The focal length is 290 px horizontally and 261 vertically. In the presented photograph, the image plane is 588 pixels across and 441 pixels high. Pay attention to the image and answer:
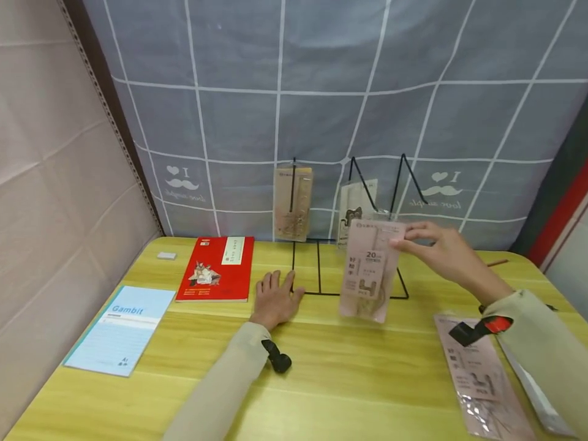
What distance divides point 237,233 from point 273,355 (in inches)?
15.99

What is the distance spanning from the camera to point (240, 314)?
0.606m

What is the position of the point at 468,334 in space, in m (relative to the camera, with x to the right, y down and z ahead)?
(0.222, 0.162, 0.394)

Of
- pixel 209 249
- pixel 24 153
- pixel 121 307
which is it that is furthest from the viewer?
pixel 209 249

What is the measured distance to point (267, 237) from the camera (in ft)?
2.678

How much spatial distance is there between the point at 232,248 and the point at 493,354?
0.588 meters

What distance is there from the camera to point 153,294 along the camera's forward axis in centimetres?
63.9

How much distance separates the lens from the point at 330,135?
1.939ft

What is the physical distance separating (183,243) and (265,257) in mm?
258

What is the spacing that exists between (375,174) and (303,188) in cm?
17.6

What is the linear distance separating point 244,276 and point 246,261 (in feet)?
0.193

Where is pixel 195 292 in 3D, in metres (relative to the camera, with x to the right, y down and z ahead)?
(-0.230, 0.187, 0.646)

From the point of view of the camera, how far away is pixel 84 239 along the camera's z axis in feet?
1.894

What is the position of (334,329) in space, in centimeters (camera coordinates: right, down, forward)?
(8.0, 24.3, 58.7)

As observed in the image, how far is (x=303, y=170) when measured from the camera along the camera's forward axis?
25.35 inches

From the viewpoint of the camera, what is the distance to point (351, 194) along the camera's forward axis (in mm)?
593

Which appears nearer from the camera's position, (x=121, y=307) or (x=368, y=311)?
(x=368, y=311)

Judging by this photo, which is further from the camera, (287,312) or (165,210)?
(165,210)

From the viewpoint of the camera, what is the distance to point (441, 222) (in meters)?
0.752

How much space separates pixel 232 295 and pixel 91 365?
29.8 cm

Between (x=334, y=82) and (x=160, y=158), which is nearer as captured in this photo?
(x=334, y=82)

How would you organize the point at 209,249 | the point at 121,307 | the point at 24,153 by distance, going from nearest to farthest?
the point at 24,153, the point at 121,307, the point at 209,249

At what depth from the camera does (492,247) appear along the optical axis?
31.34 inches
